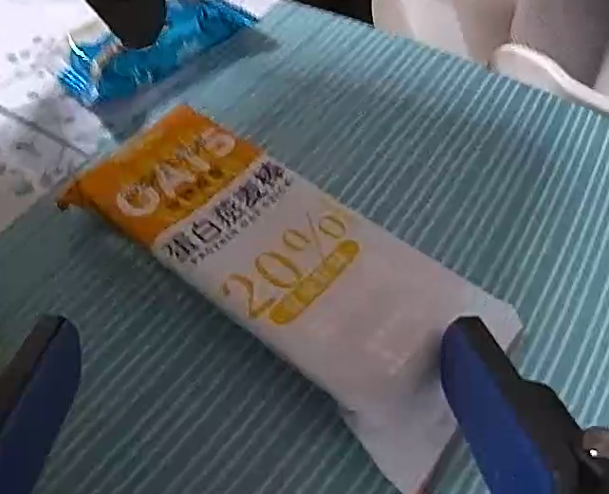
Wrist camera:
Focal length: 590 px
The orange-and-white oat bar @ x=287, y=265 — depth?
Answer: 153 millimeters
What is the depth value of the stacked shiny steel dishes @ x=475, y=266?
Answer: no stacked shiny steel dishes visible
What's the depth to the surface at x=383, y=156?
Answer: 196 millimeters
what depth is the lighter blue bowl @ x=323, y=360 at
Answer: not visible
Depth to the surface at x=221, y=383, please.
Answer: 153 millimeters
